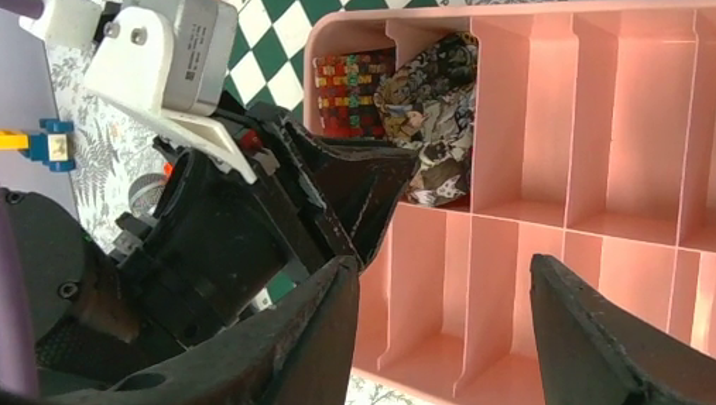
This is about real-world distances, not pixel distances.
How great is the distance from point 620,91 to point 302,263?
8.68 inches

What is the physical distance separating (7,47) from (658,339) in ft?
3.24

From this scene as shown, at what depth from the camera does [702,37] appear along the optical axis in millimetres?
285

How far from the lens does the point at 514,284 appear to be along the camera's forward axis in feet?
1.37

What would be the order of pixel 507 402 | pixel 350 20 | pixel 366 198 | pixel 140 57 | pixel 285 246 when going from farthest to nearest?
pixel 350 20 → pixel 507 402 → pixel 366 198 → pixel 285 246 → pixel 140 57

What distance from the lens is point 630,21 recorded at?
0.30 m

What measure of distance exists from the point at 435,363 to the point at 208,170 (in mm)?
227

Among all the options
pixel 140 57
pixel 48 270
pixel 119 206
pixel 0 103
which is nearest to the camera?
pixel 48 270

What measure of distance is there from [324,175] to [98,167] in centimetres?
58.5

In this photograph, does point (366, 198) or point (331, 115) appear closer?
point (366, 198)

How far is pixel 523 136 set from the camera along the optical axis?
0.40m

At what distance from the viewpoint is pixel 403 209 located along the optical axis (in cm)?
40.7

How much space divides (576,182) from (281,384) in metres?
0.28

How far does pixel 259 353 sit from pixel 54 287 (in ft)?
0.38

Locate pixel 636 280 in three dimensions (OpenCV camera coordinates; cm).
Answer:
(17.3, 4.8, 35.9)

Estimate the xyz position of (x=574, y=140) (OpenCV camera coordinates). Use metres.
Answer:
(0.121, -0.035, 0.329)

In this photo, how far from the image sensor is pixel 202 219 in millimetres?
258

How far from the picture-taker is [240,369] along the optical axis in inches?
3.22

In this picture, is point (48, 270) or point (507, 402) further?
point (507, 402)

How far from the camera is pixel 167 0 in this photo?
0.21 m

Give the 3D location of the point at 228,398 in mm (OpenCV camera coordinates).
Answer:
(-14, 21, 69)

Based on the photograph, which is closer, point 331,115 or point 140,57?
point 140,57

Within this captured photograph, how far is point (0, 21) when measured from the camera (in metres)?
0.90
